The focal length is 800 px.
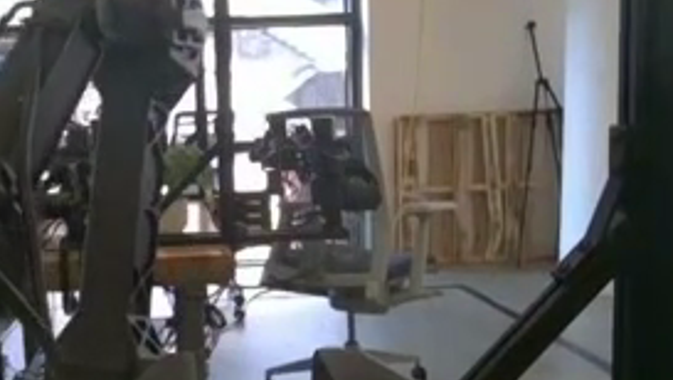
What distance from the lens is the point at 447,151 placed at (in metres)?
4.457

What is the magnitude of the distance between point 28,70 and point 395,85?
13.050 feet

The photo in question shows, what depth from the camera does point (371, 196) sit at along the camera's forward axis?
1.859 m

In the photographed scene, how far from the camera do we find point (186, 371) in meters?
0.093

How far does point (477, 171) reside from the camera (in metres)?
4.491

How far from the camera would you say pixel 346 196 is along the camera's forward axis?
1.871 meters

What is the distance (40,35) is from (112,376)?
0.696 ft

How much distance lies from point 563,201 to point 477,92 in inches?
28.48

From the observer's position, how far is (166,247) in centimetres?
180.5

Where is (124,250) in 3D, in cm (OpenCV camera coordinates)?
(-13.8, 3.9, 50.6)

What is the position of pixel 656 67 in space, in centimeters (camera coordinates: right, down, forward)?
(19.8, -7.6, 55.2)

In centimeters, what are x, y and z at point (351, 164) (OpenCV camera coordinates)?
(2.6, -5.9, 190.5)

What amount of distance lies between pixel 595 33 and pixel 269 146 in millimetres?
2664

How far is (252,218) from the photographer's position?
7.387 feet

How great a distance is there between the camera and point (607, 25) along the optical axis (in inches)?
170.92

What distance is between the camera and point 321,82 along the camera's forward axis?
4.269 metres

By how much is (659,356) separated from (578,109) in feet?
13.164
